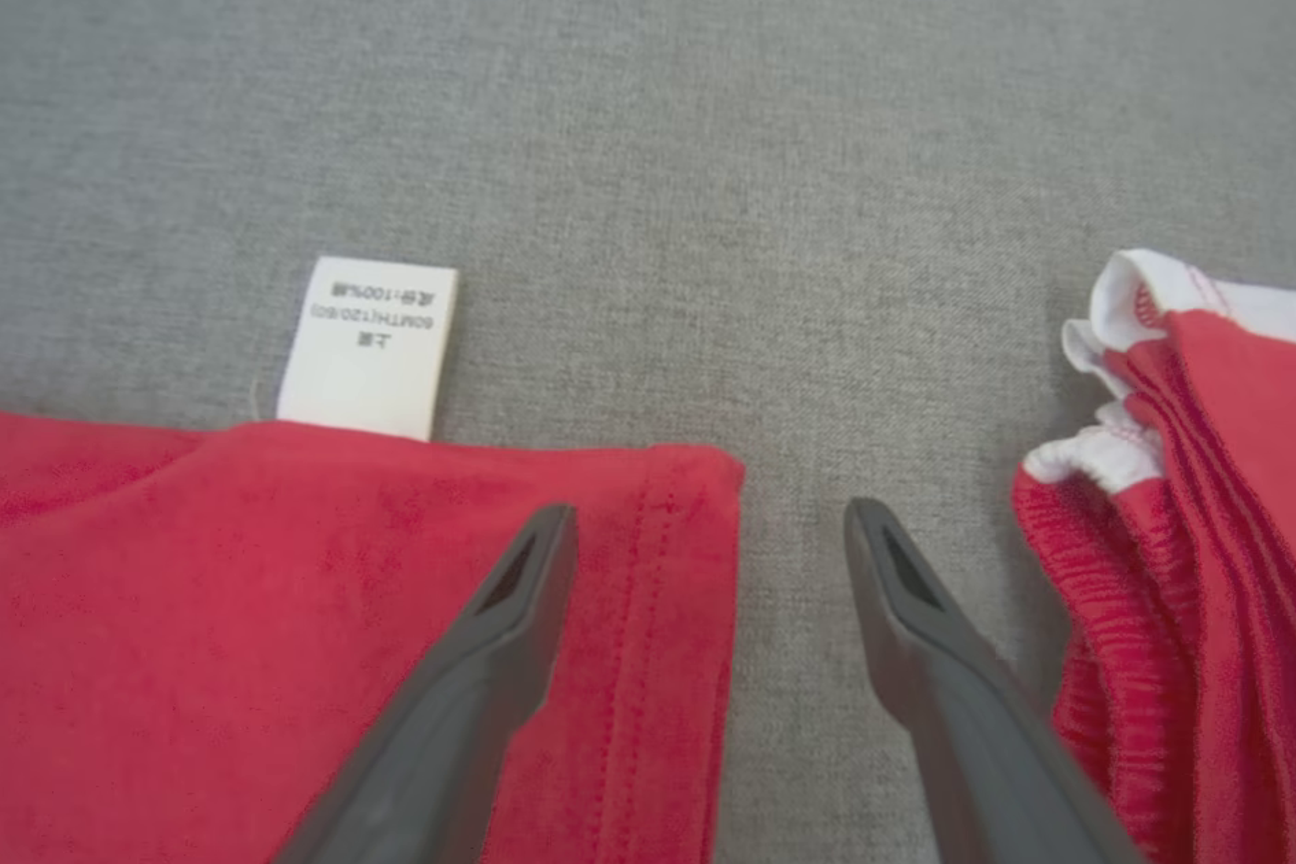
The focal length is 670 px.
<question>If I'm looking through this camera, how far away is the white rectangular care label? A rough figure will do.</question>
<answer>around 13 cm</answer>
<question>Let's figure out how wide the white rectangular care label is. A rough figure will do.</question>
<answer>around 3 cm</answer>
